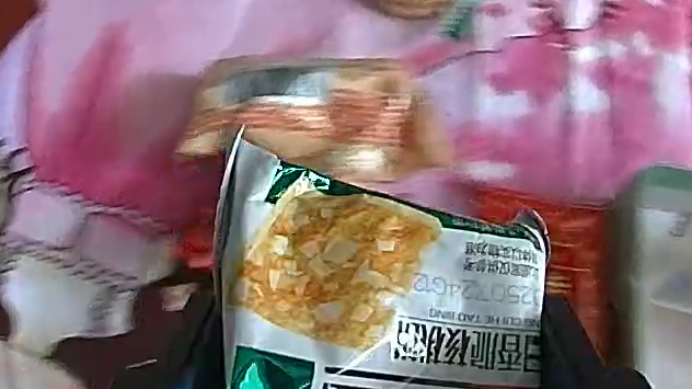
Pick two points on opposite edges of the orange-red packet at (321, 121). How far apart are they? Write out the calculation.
True size ≈ 8.7 cm
Opposite edges: (188, 121), (437, 121)
Size in the image = 437 - 188 = 249 px
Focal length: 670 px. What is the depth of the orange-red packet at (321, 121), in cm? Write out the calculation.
Depth = focal length * true size / size in the image = 670 * 8.7 / 249 = 23.4 cm
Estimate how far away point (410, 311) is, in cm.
10.2
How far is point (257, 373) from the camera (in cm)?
9.3
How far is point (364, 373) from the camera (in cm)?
9.6
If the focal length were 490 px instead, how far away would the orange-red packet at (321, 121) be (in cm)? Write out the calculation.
Depth = focal length * true size / size in the image = 490 * 8.7 / 249 = 17.1 cm
